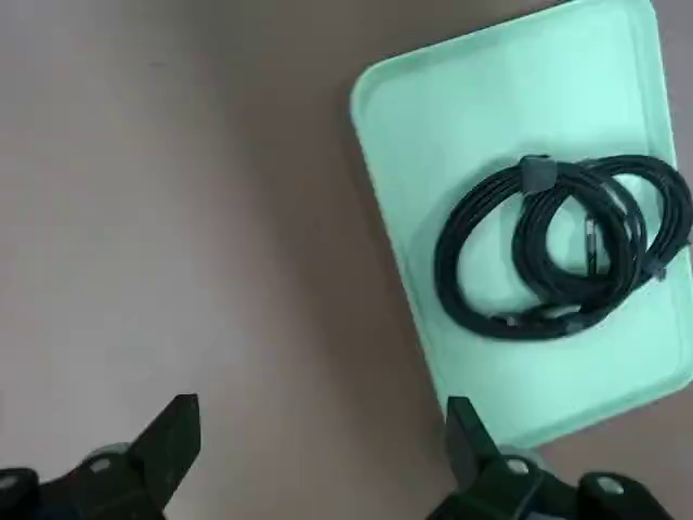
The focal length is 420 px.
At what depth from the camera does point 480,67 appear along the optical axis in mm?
332

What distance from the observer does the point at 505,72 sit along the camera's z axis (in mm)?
335

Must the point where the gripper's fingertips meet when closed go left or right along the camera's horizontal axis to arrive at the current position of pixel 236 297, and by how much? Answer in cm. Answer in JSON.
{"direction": "left", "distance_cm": 8.4}

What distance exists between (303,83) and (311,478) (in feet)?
1.119

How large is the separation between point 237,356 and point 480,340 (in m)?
0.214

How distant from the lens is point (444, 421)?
38.9 cm

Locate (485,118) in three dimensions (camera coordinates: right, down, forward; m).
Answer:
(0.112, -0.120, 0.341)

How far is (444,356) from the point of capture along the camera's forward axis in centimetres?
37.6

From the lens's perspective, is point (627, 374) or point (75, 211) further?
point (627, 374)

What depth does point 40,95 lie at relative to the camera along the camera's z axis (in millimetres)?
302

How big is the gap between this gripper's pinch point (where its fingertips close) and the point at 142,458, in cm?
6.7

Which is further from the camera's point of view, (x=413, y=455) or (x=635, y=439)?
(x=635, y=439)

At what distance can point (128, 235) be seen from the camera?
1.072ft

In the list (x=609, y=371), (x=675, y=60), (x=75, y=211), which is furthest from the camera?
(x=609, y=371)

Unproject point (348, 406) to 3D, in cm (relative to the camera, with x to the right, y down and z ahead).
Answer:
(0.0, 12.6, 37.6)

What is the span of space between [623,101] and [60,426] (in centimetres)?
54.6

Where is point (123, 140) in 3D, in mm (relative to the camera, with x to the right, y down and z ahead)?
(-169, -95, 314)

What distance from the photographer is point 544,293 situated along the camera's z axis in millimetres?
369

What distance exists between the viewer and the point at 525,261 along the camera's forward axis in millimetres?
363

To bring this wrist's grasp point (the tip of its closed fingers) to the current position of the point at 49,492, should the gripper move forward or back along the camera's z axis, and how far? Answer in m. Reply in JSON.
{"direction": "back", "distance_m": 0.061}

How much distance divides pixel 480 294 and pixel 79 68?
14.16 inches

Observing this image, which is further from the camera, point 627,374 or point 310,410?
point 627,374

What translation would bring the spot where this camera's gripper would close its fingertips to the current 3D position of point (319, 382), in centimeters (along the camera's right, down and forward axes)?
(-1.7, 5.2, 21.2)

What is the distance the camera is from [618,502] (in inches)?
3.28

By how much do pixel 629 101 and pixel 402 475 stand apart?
15.23 inches

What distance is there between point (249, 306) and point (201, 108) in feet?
0.518

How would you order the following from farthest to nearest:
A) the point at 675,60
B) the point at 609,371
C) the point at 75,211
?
the point at 609,371, the point at 675,60, the point at 75,211
